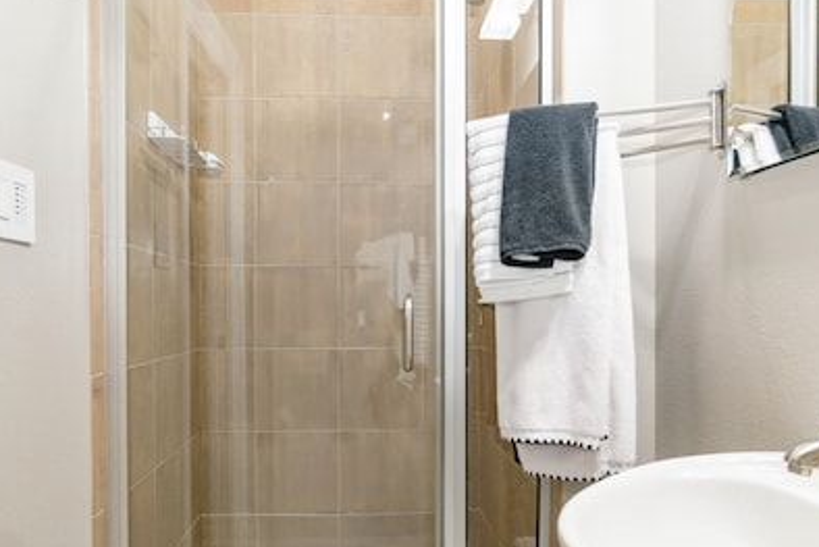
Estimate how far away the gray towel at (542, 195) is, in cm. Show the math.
Edge pixels: (556, 103), (544, 268)
True size ≈ 31.6 cm
Size in pixels = √((556 − 544)² + (268 − 103)²) = 165 px
Focal length ≈ 580 px
Depth = focal length × true size / size in pixels = 580 × 31.6 / 165 = 111.1 cm
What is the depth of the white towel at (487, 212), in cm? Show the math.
Edge pixels: (501, 114), (527, 300)
True size ≈ 38.0 cm
Size in pixels = √((527 − 501)² + (300 − 114)²) = 188 px
Depth = focal length × true size / size in pixels = 580 × 38.0 / 188 = 117.2 cm
